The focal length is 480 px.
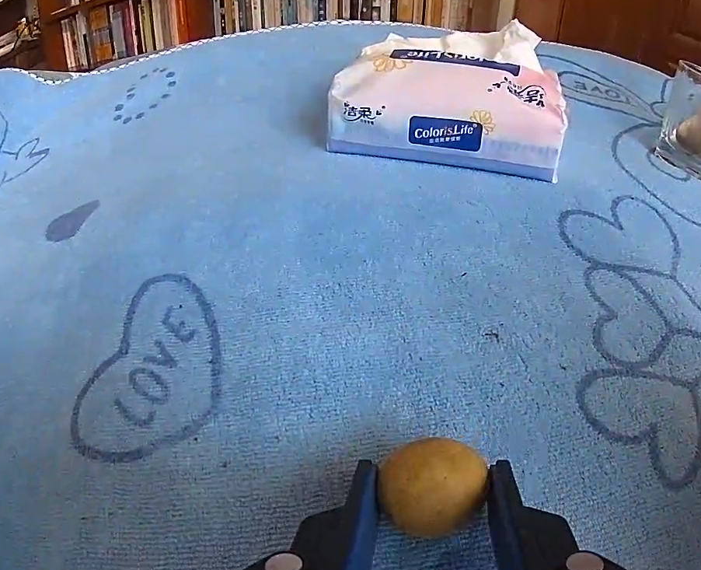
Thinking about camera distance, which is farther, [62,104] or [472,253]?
[62,104]

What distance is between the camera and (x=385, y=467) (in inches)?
4.40

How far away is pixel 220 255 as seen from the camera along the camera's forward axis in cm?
20.0

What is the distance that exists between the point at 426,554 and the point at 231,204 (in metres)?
0.178

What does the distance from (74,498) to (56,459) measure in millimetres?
17

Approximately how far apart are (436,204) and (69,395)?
7.00 inches

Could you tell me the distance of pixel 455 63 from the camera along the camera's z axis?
240 millimetres

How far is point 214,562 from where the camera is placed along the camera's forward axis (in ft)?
0.359

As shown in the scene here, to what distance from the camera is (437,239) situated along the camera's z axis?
20.5cm

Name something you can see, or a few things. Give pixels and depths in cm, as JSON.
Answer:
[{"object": "tissue pack", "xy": [448, 106], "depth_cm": 23.1}]

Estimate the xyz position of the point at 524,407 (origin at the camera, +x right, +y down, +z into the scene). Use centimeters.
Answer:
(5.5, 3.9, 14.3)

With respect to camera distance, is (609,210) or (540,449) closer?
(540,449)

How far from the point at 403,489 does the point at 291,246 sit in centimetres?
12.2

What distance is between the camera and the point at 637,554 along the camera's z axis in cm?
10.2

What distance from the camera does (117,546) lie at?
11.1cm

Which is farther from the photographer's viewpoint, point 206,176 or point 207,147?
point 207,147

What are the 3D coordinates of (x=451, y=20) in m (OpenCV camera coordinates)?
(0.212, -0.648, 1.017)

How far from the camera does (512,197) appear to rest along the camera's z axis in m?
0.228
